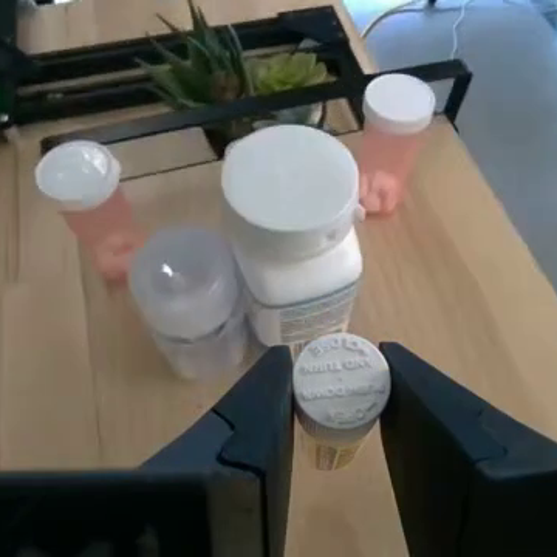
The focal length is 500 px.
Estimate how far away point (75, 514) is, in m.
0.035
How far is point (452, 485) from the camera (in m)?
0.064
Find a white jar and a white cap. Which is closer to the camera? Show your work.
White jar: at (288, 170), depth ≈ 13.9 cm
White cap: at (398, 98), depth ≈ 18.5 cm
Depths: 13.9 < 18.5
Closer to the camera: white jar
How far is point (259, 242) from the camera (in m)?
0.137
